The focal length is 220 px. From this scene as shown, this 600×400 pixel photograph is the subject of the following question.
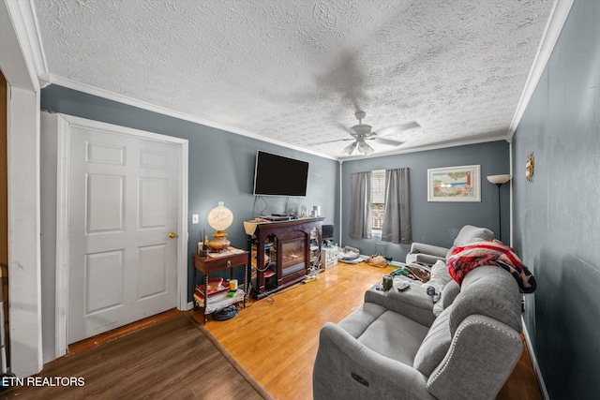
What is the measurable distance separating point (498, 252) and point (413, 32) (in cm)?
141

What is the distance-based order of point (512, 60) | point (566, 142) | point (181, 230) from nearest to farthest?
point (566, 142), point (512, 60), point (181, 230)

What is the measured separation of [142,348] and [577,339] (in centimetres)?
306

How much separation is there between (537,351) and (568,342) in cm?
88

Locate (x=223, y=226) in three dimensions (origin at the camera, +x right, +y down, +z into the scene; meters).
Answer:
(-0.94, 0.32, 2.64)

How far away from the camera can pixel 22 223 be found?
1635mm

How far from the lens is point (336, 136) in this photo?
3531 millimetres

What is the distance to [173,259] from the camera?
266 cm

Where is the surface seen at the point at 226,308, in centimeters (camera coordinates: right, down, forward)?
(-90, 133, 263)

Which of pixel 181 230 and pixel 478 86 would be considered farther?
pixel 181 230

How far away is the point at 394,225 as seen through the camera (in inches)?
176

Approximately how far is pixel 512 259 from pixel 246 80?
2.28 m

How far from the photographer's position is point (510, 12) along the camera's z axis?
46.6 inches

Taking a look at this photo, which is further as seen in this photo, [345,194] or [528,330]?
[345,194]

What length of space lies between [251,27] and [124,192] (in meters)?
2.11

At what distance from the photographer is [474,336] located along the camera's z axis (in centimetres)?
83

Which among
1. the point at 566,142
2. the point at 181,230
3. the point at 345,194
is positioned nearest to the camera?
the point at 566,142

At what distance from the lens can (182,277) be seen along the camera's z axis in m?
2.65

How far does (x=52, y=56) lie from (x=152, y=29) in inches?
37.7

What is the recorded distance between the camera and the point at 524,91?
6.57 feet

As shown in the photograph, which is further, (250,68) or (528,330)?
(528,330)

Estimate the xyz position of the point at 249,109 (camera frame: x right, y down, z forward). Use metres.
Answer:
(-0.58, -1.05, 2.49)

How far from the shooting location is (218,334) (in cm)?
221
